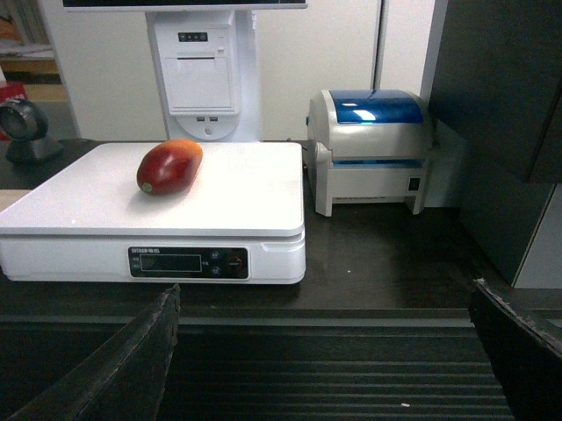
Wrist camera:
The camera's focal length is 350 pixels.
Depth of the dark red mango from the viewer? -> 40.8 cm
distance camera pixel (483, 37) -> 35.8 cm
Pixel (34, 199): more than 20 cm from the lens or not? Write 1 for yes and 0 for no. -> 1
